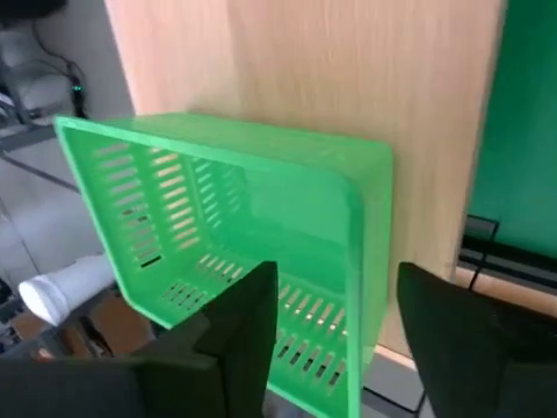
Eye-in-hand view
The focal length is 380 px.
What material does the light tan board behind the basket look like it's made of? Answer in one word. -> Wood
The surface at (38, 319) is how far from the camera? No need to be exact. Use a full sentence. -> The camera sees the surface at (38, 319) at a depth of 320 cm.
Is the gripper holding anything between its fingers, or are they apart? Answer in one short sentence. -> The fingers are apart, and nothing appears to be clamped between them.
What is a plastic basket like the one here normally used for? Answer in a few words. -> Holding or storing items
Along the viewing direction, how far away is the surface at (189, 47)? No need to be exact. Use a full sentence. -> The surface at (189, 47) is at a depth of 20 cm.
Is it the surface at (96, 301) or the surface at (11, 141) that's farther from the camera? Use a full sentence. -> Of the surface at (96, 301) and the surface at (11, 141), the one farther from the camera is the surface at (96, 301).
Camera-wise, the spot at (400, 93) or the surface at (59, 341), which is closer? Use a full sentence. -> Of the spot at (400, 93) and the surface at (59, 341), the camera is closer to the spot at (400, 93).
